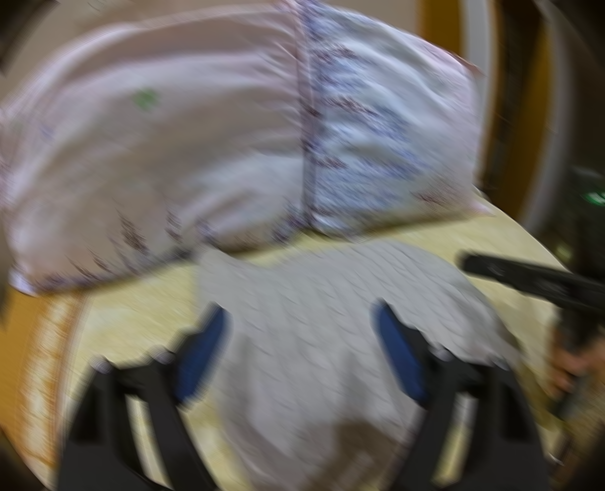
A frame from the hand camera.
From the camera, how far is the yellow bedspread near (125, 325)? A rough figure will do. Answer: I'd say 19 centimetres.
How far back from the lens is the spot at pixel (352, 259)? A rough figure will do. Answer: Roughly 23 centimetres from the viewpoint.
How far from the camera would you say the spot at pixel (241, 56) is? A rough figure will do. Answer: Around 19 centimetres.
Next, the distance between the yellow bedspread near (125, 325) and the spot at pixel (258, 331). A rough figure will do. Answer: Best guess: 17 centimetres.
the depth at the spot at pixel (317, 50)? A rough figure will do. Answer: Depth: 24 centimetres.
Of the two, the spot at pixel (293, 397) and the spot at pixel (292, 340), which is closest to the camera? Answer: The spot at pixel (293, 397) sits closer.
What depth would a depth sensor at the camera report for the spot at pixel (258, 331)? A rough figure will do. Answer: About 15 centimetres from the camera.
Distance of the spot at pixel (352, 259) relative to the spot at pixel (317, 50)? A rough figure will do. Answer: That's roughly 29 centimetres.
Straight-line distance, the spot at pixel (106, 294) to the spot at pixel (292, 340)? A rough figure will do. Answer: 26 centimetres
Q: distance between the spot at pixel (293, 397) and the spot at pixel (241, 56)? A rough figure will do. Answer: Somewhere around 31 centimetres.
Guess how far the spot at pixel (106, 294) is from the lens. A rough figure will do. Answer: Approximately 22 centimetres.
